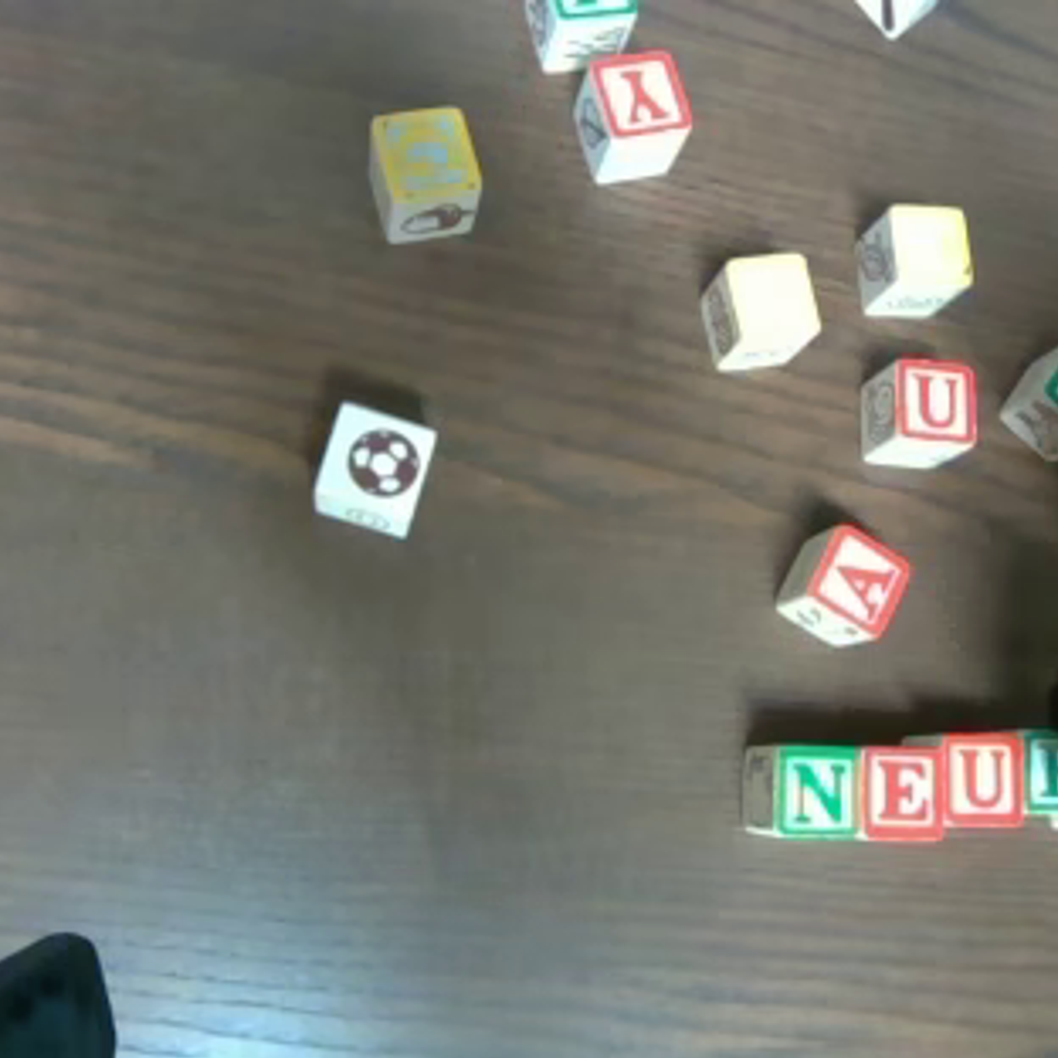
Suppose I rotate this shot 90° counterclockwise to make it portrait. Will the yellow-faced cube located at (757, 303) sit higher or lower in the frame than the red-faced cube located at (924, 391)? lower
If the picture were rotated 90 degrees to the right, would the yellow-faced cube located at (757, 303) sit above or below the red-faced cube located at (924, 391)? above
